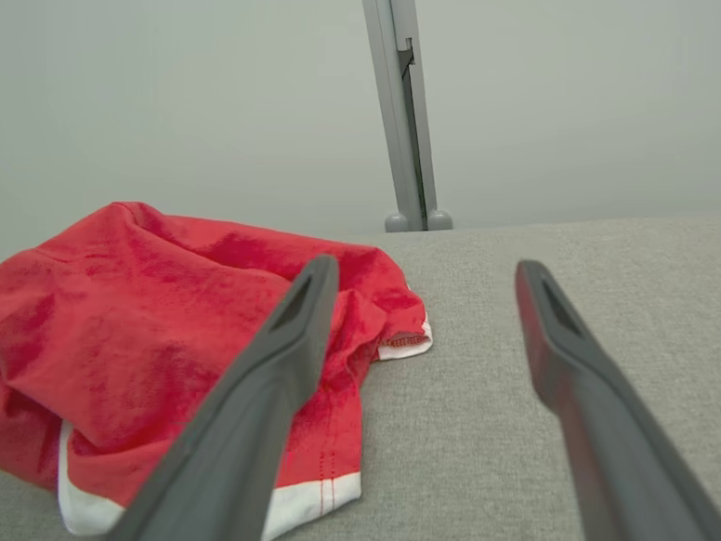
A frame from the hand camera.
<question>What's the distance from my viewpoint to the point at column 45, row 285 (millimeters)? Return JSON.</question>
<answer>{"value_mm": 216}</answer>
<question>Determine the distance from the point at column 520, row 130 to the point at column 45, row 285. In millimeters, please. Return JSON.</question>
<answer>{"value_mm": 563}</answer>
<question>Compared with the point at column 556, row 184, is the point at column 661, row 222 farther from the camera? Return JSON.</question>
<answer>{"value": false}</answer>
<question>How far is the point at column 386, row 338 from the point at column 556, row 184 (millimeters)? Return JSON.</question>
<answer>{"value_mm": 482}</answer>
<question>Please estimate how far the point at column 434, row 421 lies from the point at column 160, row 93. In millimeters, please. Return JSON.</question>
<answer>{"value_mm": 672}</answer>
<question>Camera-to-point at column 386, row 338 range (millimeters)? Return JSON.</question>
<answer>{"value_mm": 270}</answer>
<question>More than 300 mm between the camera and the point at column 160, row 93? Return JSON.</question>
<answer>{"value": true}</answer>
